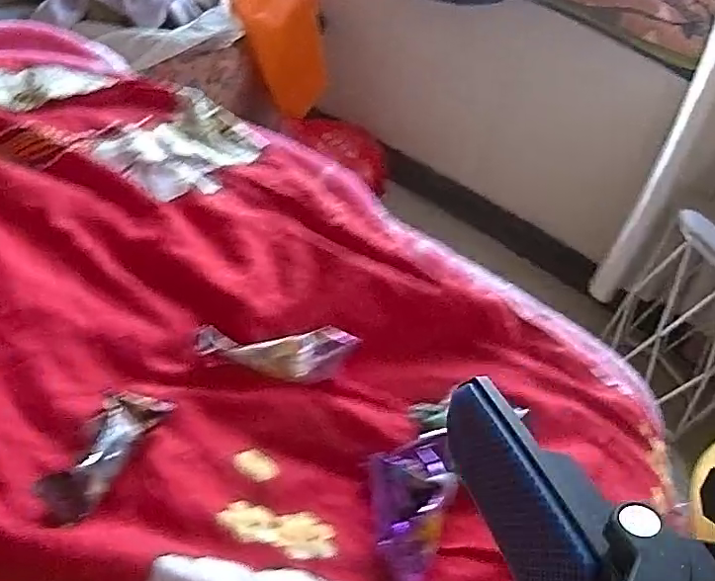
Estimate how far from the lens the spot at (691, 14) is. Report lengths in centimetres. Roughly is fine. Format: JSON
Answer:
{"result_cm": 122}
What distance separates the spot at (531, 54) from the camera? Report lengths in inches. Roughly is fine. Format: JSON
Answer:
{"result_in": 57}
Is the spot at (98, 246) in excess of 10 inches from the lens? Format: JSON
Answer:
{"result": true}
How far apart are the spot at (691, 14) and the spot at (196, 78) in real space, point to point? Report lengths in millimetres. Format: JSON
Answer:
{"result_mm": 1242}
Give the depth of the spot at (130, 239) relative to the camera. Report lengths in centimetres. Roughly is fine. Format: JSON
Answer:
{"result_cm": 35}
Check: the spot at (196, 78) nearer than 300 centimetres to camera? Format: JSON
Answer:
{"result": true}
